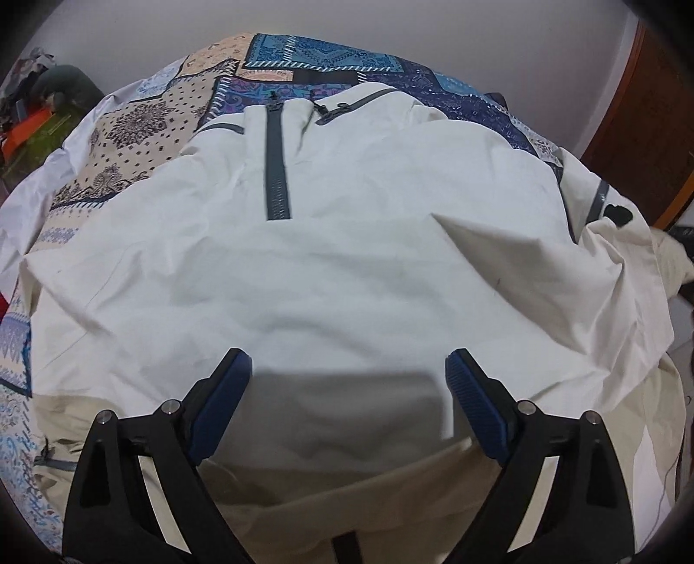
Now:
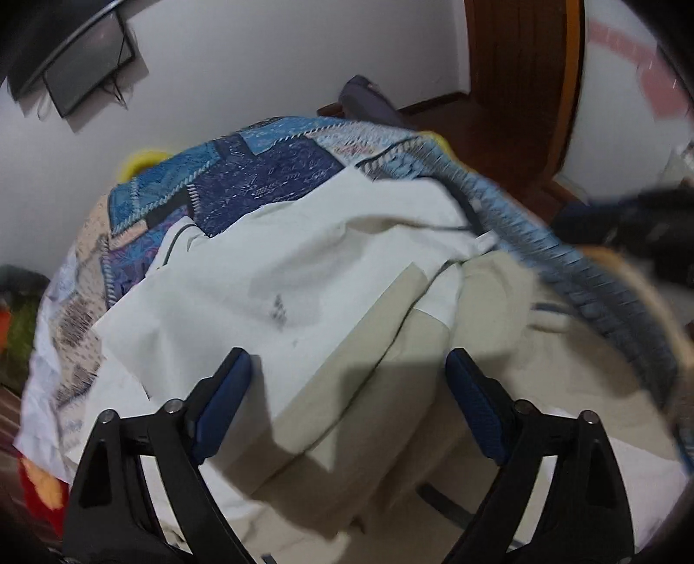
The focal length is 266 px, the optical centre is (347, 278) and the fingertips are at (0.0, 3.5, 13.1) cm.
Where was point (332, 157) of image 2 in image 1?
[527, 142]
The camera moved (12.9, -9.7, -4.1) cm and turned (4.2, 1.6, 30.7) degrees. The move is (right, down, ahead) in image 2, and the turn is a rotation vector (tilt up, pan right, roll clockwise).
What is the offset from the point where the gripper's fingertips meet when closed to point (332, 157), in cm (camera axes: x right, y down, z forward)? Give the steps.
Match in image 1: (527, 142)
Lens distortion: too large to triangulate
Estimated depth ≈ 31.8 cm
Right of the camera ≈ -1.9 cm
Down from the camera ≈ -15.6 cm
From the fingertips = (right, down, depth) - fingertips = (-1.9, -15.6, 31.8) - (0.0, 3.5, 13.1) = (-1.9, -19.1, 18.7) cm
Would the fingertips close on that exact spot? no
